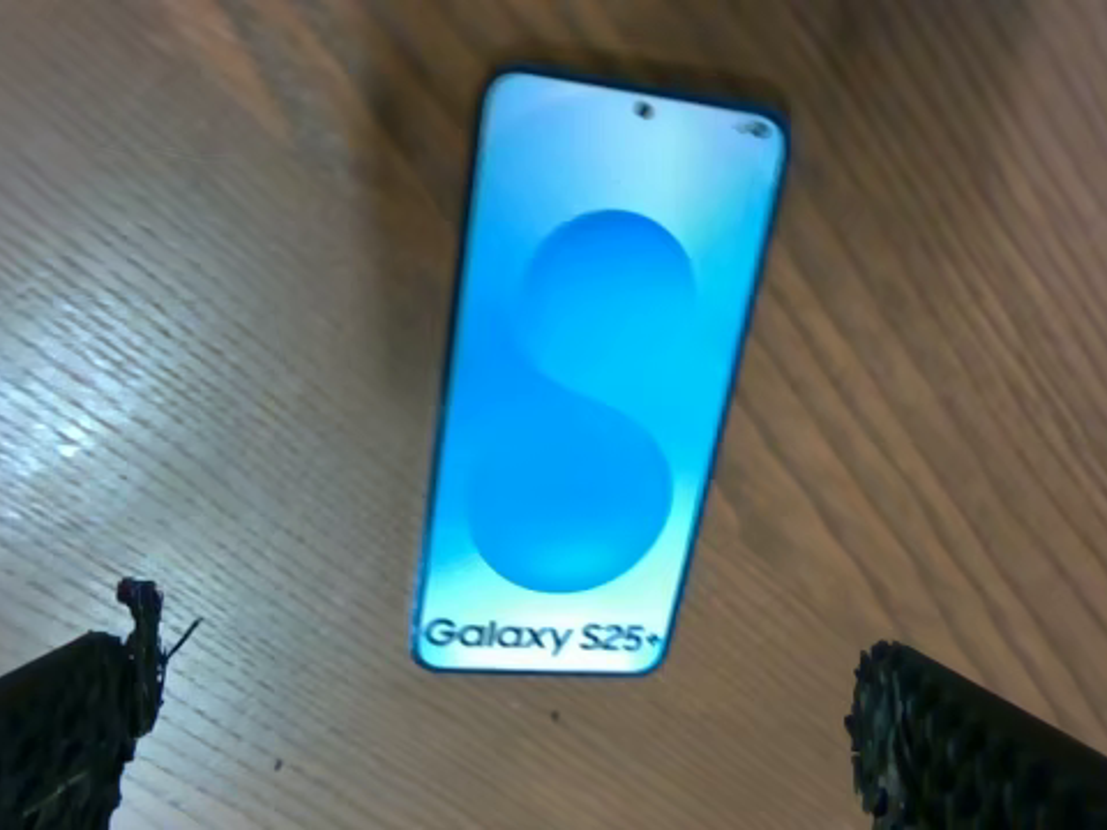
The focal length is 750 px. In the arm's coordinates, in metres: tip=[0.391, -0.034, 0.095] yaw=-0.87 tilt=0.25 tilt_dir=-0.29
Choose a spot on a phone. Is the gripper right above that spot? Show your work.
Phone: pixel (626, 183)
Spot straight below the gripper: (410, 421)
Offset right in the image ≈ 0.050 m
Offset up in the image ≈ 0.060 m
Image right, in the arm's axes = (cos(yaw), sin(yaw)) = (cos(-0.87), sin(-0.87)) = (0.645, -0.764)
Image up, in the arm's axes = (-sin(yaw), cos(yaw)) = (0.764, 0.645)
Move = offset right × image right + offset up × image up = 0.050 × (0.645, -0.764) + 0.060 × (0.764, 0.645) = (0.078, 0.000) m
Goal = tip + move = (0.391, -0.034) + (0.078, 0.000) = (0.469, -0.034) m
Distance to move = √(0.078² + 0.000²) = 0.078 m
Lined up (within 0.02 m)? 0.078 ≥ 0.02, so no
